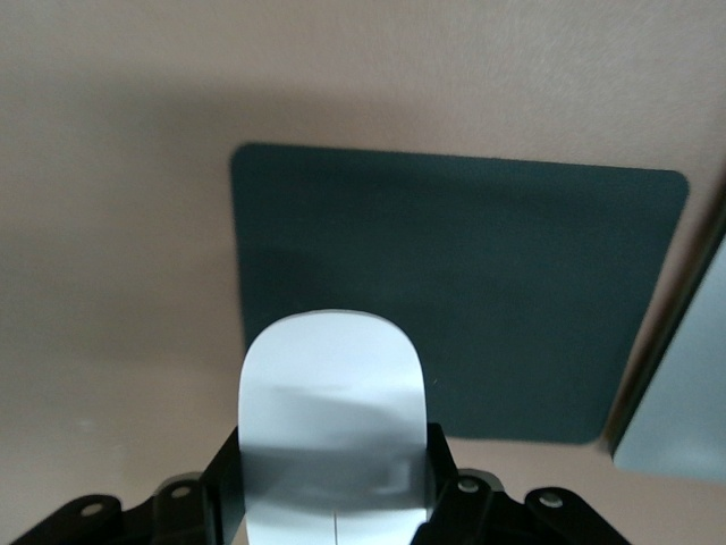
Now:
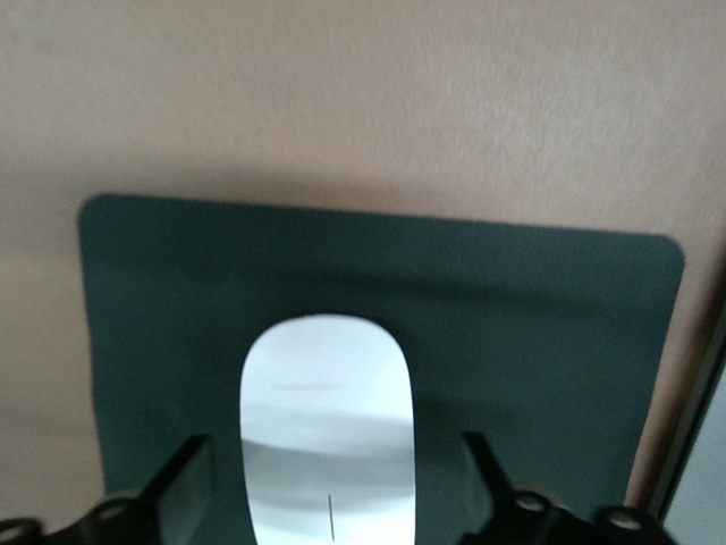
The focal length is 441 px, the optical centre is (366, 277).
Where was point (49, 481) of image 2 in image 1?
[206, 357]
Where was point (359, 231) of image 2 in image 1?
[444, 168]
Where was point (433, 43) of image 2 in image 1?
[510, 20]
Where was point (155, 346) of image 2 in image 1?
[287, 258]
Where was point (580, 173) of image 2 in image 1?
[616, 121]
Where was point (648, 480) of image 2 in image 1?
[646, 351]
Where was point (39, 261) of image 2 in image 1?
[200, 195]
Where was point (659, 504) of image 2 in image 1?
[652, 367]
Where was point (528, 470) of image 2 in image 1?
[558, 345]
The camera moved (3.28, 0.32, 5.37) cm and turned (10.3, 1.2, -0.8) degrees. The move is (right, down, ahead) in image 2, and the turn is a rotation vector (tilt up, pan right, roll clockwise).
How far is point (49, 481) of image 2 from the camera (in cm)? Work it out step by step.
Match in image 1: (206, 357)
Lens distortion: small
Corrected for the turn = (206, 357) rotated by (-10.3, -1.2, 0.8) degrees = (185, 441)
Parallax in x = 185 - 49 = 136 px
Pixels from centre = 185 - 366 = -181 px
Depth = (focal length × move right - pixels from centre × move ahead) / parallax = (441 × 3.28 - (-181) × 5.37) / 136 = (1446.48 - (-971.97)) / 136 = 2418.45 / 136 = 17.8 cm
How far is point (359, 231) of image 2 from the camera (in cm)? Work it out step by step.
Match in image 1: (444, 168)
Lens distortion: small
Corrected for the turn = (444, 168) rotated by (-10.3, -1.2, 0.8) degrees = (433, 251)
Parallax in x = 433 - 359 = 74 px
Pixels from centre = 433 - 366 = 67 px
Depth = (focal length × move right - pixels from centre × move ahead) / parallax = (441 × 3.28 - 67 × 5.37) / 74 = (1446.48 - 359.79) / 74 = 1086.69 / 74 = 14.7 cm
